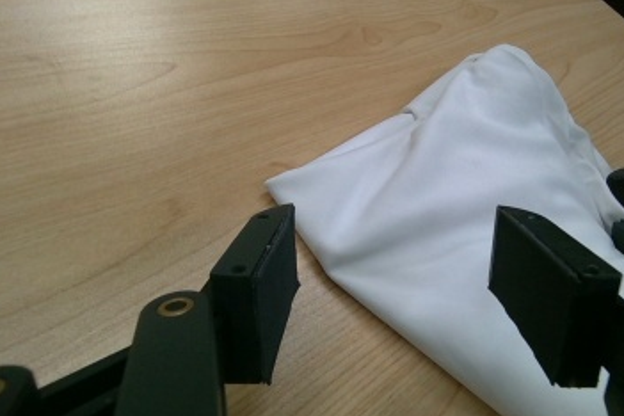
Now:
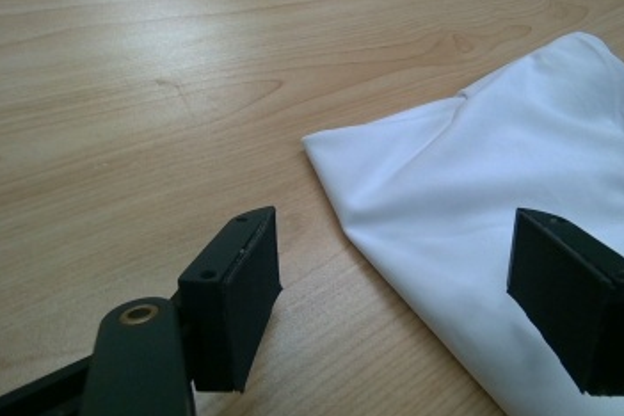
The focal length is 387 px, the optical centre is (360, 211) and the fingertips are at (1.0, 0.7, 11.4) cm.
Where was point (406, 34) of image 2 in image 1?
[314, 24]
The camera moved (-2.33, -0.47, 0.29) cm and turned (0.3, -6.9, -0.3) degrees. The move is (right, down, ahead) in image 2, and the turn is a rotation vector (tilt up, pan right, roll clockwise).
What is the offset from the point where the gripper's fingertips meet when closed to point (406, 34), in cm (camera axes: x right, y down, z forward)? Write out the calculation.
In image 1: (314, 24)
Lens distortion: small
Corrected for the turn = (314, 24) rotated by (-0.3, 6.9, 0.3) degrees = (362, 28)
Shift in x = 362 − 406 = -44 px
Pixels from centre = 362 − 360 = 2 px
Depth = (focal length × move right − pixels from centre × move ahead) / shift = (387 × (-2.33) − 2 × 0.29) / (-44) = (-901.71 − 0.58) / (-44) = -902.29 / (-44) = 20.5 cm
Right of the camera = (x − centre x) × depth / focal length = (406 − 360) × 20.5 / 387 = 2.4 cm
Down from the camera = (y − centre y) × depth / focal length = (34 − 211) × 20.5 / 387 = -9.4 cm
From the fingertips = (right, down, depth) − fingertips = (2.4, -9.4, 20.5) − (1.0, 0.7, 11.4) = (1.4, -10.1, 9.1) cm
Between the fingers? no
